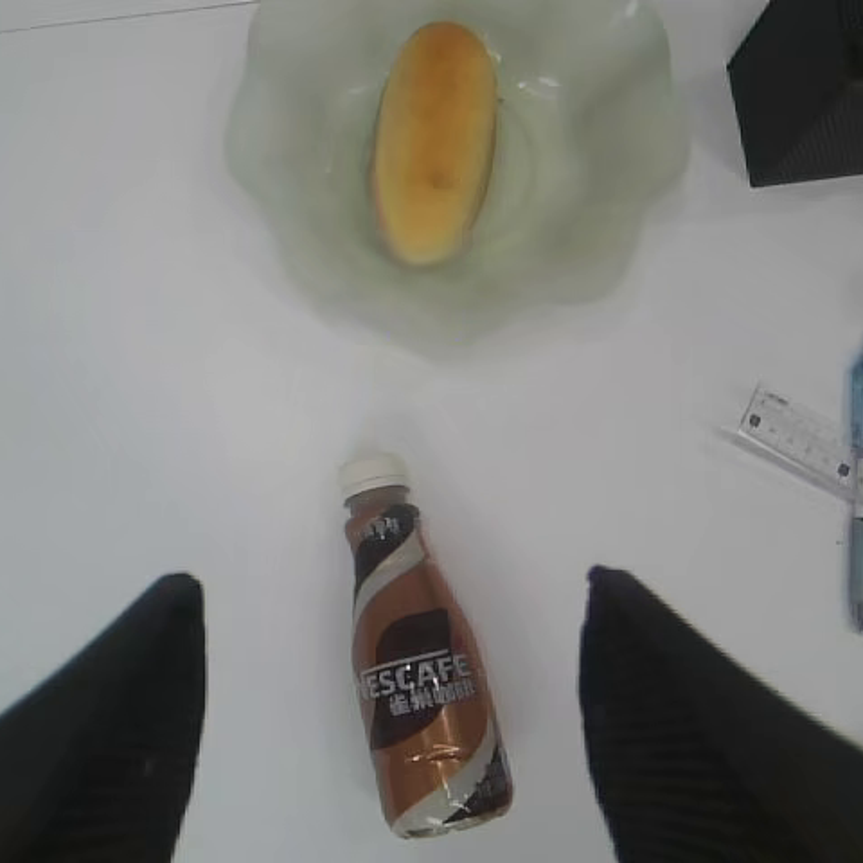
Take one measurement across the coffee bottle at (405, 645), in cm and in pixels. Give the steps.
Real size ≈ 5.4 cm
Endpoints: (354, 657), (471, 631)
Size in pixels = √((471 − 354)² + (657 − 631)²) = 120 px
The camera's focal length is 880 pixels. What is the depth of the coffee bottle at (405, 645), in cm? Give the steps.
Distance = focal length × real size ÷ size in pixels = 880 × 5.4 ÷ 120 = 39.6 cm
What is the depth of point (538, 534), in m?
0.443
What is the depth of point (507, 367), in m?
0.457
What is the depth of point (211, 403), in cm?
45.6
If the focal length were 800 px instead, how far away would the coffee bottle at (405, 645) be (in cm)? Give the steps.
Distance = focal length × real size ÷ size in pixels = 800 × 5.4 ÷ 120 = 36.0 cm
